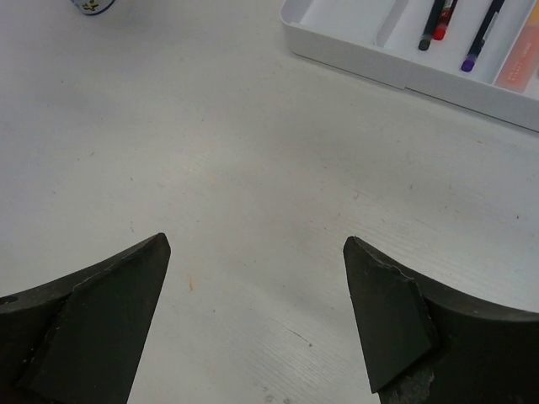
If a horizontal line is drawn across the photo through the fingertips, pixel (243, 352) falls below it.
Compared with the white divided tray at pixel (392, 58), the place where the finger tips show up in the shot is lower.
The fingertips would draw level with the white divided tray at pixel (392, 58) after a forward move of 7.5 inches.
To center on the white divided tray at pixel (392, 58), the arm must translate right.
